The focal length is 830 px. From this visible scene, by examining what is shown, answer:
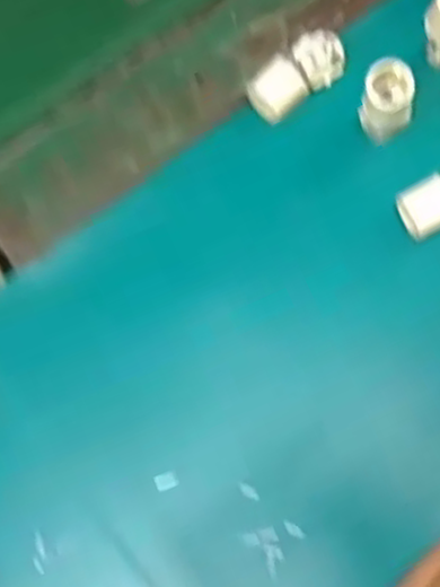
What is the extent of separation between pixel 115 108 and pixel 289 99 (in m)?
0.078

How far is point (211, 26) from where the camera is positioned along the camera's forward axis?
375 mm

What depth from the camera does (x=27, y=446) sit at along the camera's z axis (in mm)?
325

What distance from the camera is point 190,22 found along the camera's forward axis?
1.241ft

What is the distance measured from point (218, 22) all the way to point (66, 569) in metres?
0.238

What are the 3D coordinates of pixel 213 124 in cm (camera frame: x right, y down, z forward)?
(-0.2, -7.4, 36.1)

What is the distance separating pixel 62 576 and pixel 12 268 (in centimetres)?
12.2

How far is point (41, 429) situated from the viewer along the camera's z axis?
32.7 cm

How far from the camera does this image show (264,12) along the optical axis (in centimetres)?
37.3

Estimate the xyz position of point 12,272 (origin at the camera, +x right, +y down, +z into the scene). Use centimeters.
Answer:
(-8.4, -0.9, 34.9)

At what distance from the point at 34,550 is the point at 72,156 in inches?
6.32

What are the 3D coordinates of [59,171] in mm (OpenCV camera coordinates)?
(-68, -53, 363)

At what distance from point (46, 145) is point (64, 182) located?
20 millimetres

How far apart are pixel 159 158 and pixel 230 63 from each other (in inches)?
2.13

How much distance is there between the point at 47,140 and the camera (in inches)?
14.52

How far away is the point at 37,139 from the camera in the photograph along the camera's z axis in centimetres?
37.0

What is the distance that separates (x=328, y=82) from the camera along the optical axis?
1.175 ft

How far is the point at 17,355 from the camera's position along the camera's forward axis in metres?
0.337
